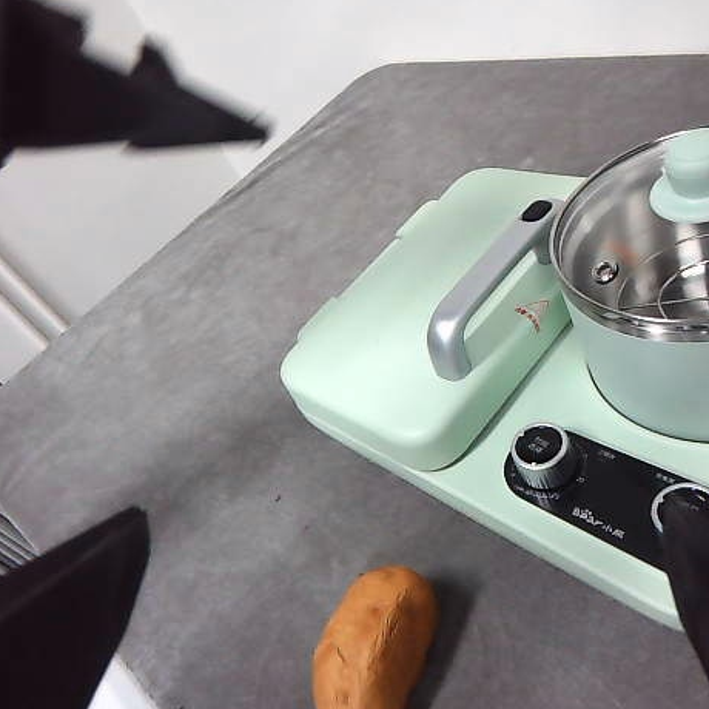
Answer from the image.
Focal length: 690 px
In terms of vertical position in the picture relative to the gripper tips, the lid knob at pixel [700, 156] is further up.
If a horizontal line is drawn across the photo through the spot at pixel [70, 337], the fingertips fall below it.
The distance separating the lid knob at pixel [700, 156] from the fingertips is 27.2 centimeters.
